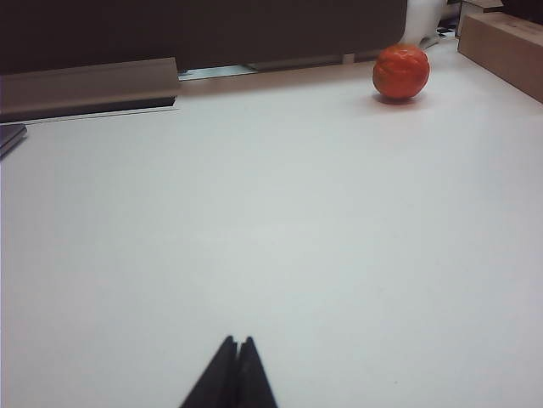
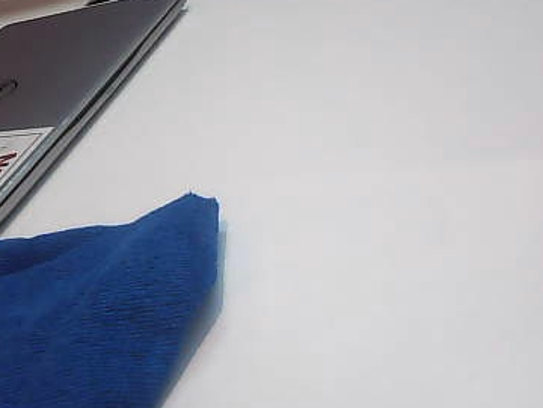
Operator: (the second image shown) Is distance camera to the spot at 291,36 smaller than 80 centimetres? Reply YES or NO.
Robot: YES
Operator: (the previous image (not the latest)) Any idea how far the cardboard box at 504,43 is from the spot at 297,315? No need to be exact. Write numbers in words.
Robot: fifty-eight centimetres
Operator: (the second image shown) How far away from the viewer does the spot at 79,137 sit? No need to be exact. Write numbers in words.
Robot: forty-nine centimetres
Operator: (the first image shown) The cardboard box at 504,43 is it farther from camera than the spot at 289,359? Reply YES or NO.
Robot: YES
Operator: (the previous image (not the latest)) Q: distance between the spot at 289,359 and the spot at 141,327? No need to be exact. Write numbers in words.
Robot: eleven centimetres
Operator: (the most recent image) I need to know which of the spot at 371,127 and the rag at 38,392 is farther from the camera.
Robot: the spot at 371,127
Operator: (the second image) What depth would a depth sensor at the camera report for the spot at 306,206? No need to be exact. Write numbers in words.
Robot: thirty-five centimetres
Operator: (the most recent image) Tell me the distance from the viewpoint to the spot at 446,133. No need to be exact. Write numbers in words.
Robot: thirty-six centimetres
